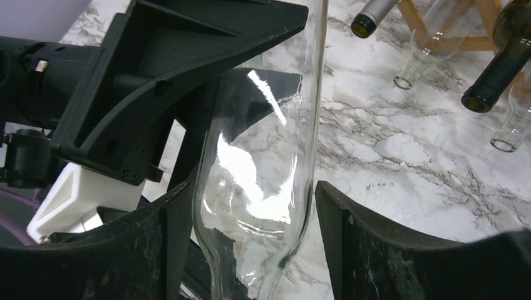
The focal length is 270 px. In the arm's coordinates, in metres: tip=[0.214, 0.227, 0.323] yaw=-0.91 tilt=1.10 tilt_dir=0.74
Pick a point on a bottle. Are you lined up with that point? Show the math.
Bottle: at (511, 32)
Spot straight below the gripper: (295, 203)
Error right in the image ≈ 0.249 m
Error up in the image ≈ 0.172 m
Image right, in the arm's axes = (cos(yaw), sin(yaw)) = (cos(-0.91), sin(-0.91)) = (0.614, -0.790)
Image up, in the arm's axes = (-sin(yaw), cos(yaw)) = (0.790, 0.614)
Move = error right * image right + error up * image up = 0.249 * (0.614, -0.790) + 0.172 * (0.790, 0.614) = (0.289, -0.091) m
Target = tip + move = (0.214, 0.227) + (0.289, -0.091) = (0.503, 0.136) m
Distance to move = sqrt(0.289^2 + (-0.091)^2) = 0.303 m
Lined up (within 0.02 m)? 0.303 >= 0.02, so no
